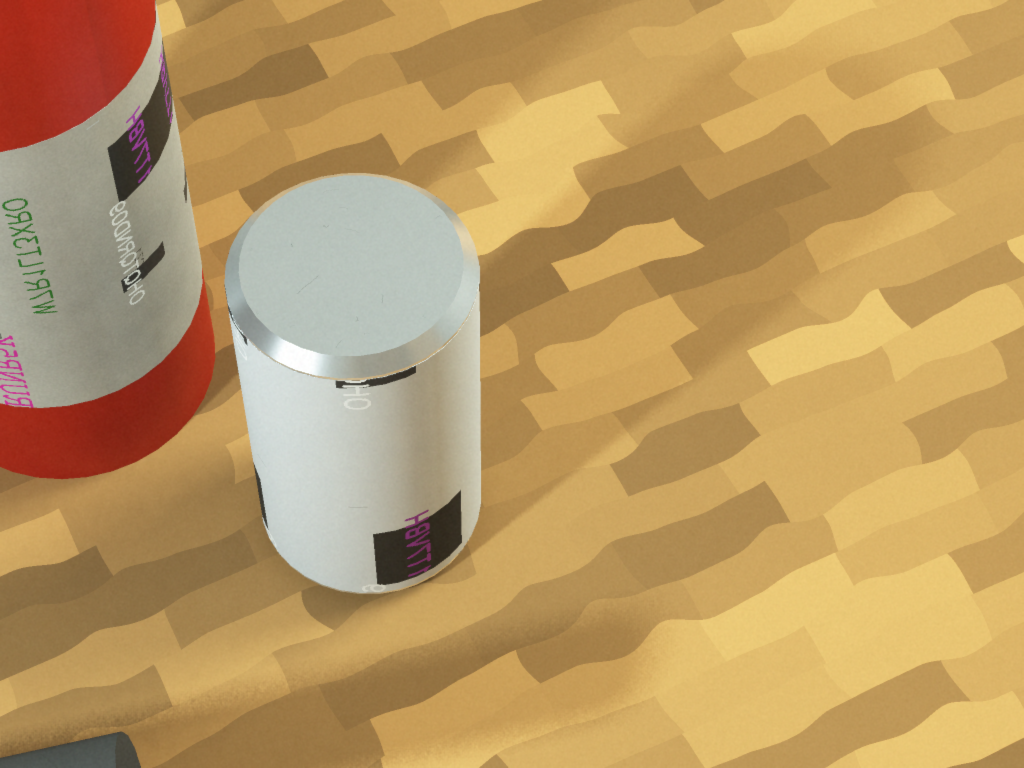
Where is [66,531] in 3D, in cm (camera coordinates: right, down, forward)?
(-13.3, 4.4, 69.2)

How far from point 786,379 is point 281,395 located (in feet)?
0.633

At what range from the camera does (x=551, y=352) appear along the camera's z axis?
0.729 meters

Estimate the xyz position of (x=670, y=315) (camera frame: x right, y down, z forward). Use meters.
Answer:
(0.051, -0.022, 0.737)

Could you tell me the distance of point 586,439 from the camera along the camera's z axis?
711 mm

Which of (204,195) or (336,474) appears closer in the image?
(336,474)

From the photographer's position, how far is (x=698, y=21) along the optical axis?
0.806 m

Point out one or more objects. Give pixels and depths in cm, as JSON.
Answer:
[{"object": "can", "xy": [360, 378], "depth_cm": 58.1}]

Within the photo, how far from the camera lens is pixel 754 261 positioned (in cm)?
74.9

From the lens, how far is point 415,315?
23.11 inches

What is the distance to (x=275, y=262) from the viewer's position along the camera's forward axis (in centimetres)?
59.6

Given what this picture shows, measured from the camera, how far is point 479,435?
658mm

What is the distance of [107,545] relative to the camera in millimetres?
689

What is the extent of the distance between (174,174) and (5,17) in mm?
107

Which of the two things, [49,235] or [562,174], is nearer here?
[49,235]

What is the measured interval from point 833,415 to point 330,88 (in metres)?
0.208

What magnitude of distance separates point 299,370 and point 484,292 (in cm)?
16.7

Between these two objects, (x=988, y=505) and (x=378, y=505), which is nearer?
(x=378, y=505)
